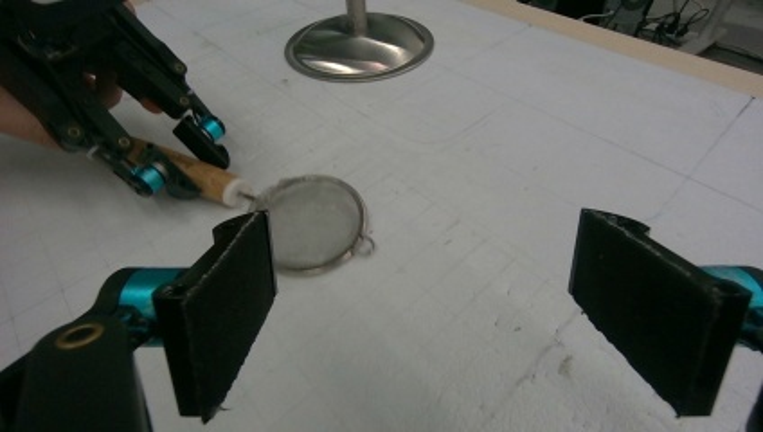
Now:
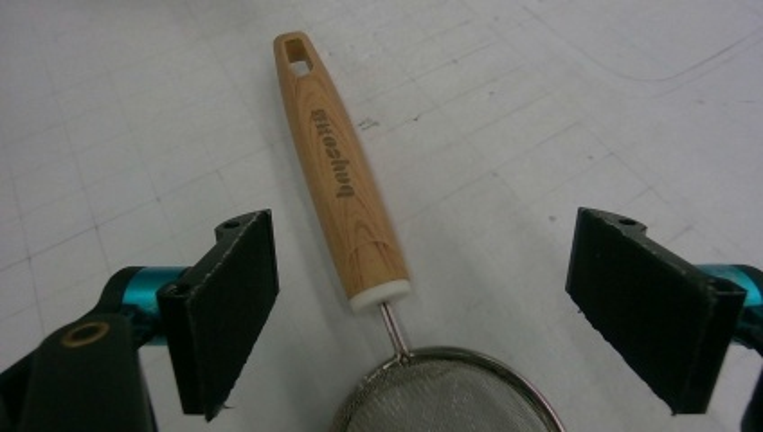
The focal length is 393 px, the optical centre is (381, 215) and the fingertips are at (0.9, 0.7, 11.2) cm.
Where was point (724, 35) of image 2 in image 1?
[483, 109]
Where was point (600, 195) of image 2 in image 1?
[402, 213]
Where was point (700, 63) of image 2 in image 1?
[468, 127]
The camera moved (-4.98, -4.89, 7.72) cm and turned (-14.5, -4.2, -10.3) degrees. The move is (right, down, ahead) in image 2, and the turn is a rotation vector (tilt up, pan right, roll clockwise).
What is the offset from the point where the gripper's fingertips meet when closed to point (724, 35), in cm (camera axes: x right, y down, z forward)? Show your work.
Same point in image 1: (483, 109)
Lens distortion: small
Without the rotation = (483, 109) rotated by (14.5, 4.2, 10.3) degrees = (556, 15)
Disparity in x = 556 − 724 = -168 px
Pixels from centre = 556 − 381 = 175 px
Depth = (focal length × move right − pixels from centre × move ahead) / disparity = (393 × (-4.98) − 175 × 7.72) / (-168) = (-1957.14 − 1351) / (-168) = -3308.14 / (-168) = 19.7 cm
Right of the camera ≈ 17.4 cm
Down from the camera ≈ -9.1 cm
From the fingertips = (right, down, depth) − fingertips = (17.4, -9.1, 19.7) − (0.9, 0.7, 11.2) = (16.5, -9.8, 8.5) cm
Is that point where the fingertips would close? no
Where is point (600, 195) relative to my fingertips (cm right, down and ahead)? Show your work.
Same point in image 1: (402, 213)
Lens distortion: small
Without the rotation = (402, 213) rotated by (14.5, 4.2, 10.3) degrees = (441, 118)
Disparity in x = 441 − 600 = -159 px
Pixels from centre = 441 − 381 = 60 px
Depth = (focal length × move right − pixels from centre × move ahead) / disparity = (393 × (-4.98) − 60 × 7.72) / (-159) = (-1957.14 − 463.2) / (-159) = -2420.34 / (-159) = 15.2 cm
Right of the camera = (x − centre x) × depth / focal length = (600 − 381) × 15.2 / 393 = 8.5 cm
Down from the camera = (y − centre y) × depth / focal length = (195 − 215) × 15.2 / 393 = -0.8 cm
From the fingertips = (right, down, depth) − fingertips = (8.5, -0.8, 15.2) − (0.9, 0.7, 11.2) = (7.6, -1.5, 4.0) cm
Is that point where the fingertips would close? no
